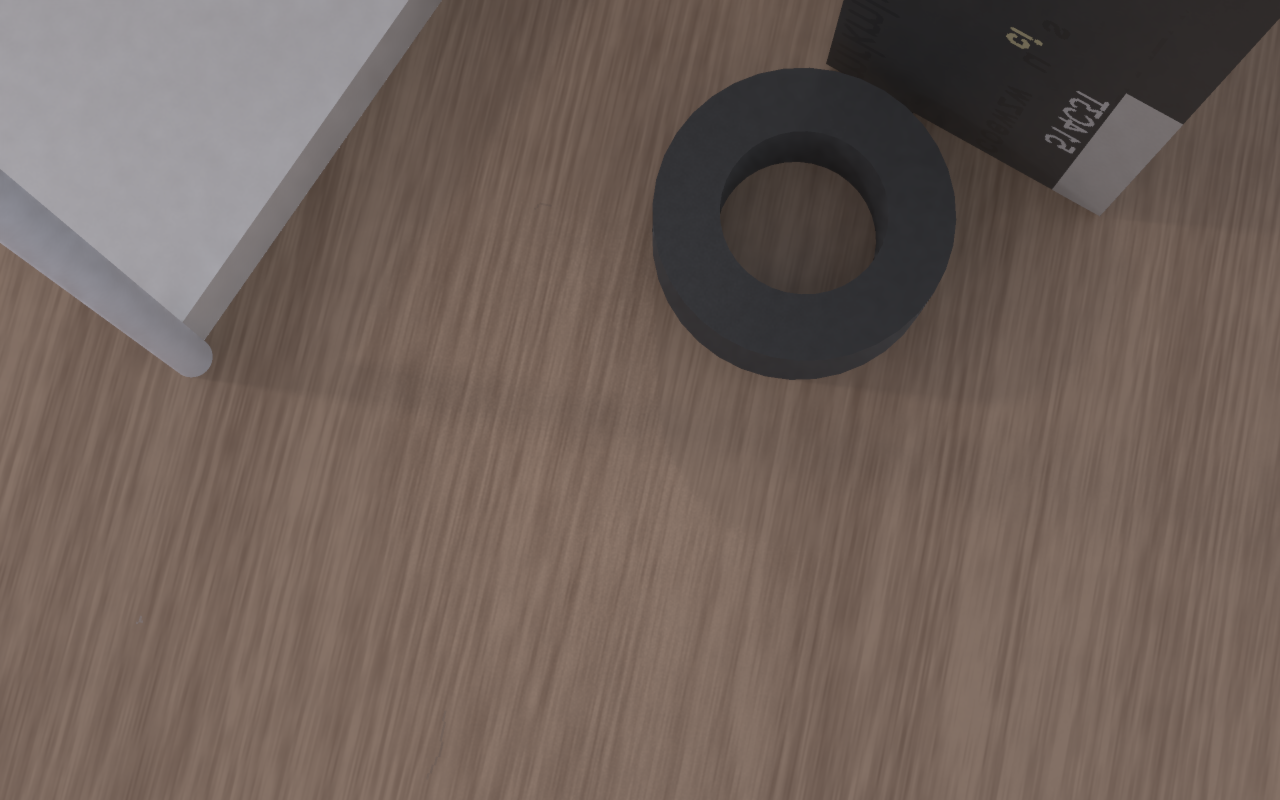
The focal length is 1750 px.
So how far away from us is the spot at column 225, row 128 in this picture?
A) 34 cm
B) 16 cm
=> A
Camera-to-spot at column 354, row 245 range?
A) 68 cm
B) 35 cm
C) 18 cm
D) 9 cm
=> B
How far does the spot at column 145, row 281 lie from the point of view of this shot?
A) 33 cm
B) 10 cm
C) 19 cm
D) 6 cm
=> A
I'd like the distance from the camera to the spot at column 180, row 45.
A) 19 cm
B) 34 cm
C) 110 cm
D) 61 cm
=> B
